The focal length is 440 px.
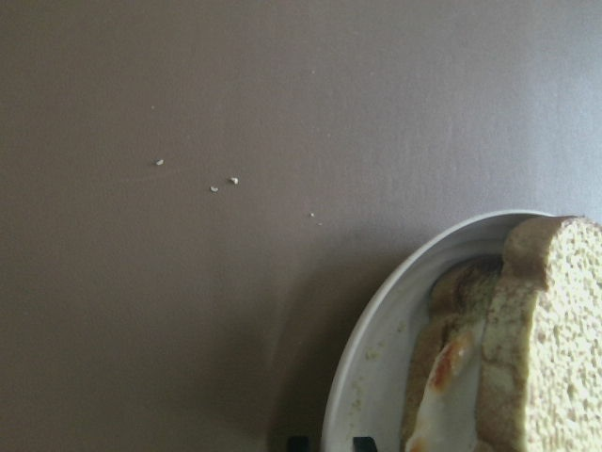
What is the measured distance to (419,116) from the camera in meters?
0.21

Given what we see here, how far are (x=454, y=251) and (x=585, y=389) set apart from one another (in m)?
0.07

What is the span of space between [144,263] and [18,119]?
6.2 centimetres

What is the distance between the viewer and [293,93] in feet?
0.60

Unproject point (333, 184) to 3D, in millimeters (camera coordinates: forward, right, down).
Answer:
(187, 14, -19)

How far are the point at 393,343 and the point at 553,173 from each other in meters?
0.14

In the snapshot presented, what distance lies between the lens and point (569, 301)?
0.16 metres

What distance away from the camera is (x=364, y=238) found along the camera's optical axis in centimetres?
19.0

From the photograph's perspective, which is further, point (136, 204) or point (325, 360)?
point (325, 360)

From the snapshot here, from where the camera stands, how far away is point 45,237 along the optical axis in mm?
144

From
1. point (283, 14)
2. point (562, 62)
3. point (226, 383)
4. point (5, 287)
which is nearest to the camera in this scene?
point (5, 287)

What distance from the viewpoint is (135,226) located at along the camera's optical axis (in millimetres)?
155

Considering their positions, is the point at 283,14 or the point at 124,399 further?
the point at 283,14

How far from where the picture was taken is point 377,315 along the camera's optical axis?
181 millimetres

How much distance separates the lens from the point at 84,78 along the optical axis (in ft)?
0.50

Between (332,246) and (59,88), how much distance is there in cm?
11.6

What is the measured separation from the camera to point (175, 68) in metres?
0.17

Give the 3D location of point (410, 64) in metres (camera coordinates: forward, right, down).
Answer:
(0.209, 0.052, -0.078)

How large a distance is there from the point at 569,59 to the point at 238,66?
0.663ft

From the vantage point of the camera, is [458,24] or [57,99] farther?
[458,24]

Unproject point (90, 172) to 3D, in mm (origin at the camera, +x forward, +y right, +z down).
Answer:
(151, -73, -19)

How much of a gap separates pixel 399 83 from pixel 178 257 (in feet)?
0.42

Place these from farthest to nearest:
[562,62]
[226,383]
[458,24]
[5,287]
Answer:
[562,62] > [458,24] > [226,383] > [5,287]
